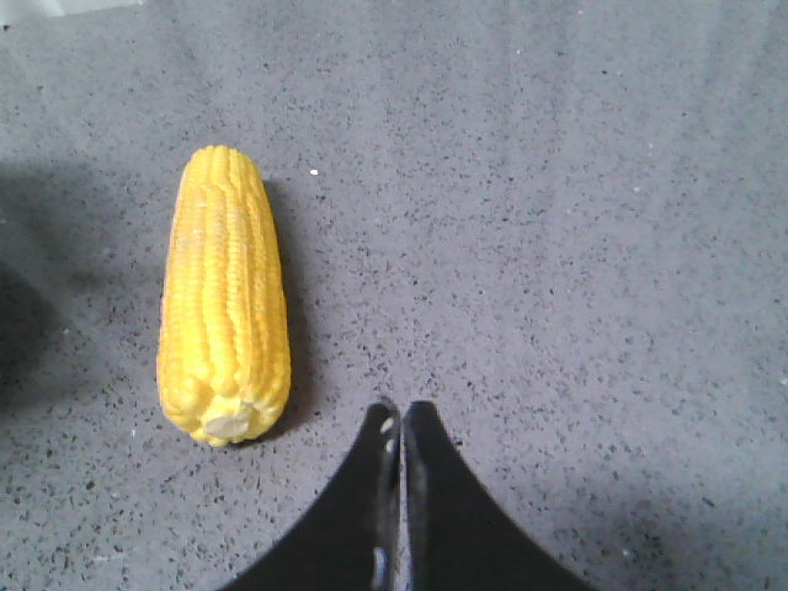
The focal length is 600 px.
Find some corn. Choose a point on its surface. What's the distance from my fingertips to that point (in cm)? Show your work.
Where the fingertips would meet: pixel (402, 446), depth ~ 11.7 cm
Corn: pixel (223, 362), depth ~ 21.9 cm
Forward = object depth - fingertip depth = 21.9 - 11.7 = 10.2 cm
Right of the fingertips ~ -6.4 cm
Down from the fingertips ~ -0.3 cm
Straight-line distance = sqrt(forward**2 + right**2 + down**2) = sqrt(10.2**2 + (-6.4)**2 + (-0.3)**2) = 12.0 cm
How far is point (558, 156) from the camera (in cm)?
34.1
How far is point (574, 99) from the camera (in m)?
0.373
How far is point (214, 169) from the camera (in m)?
0.296
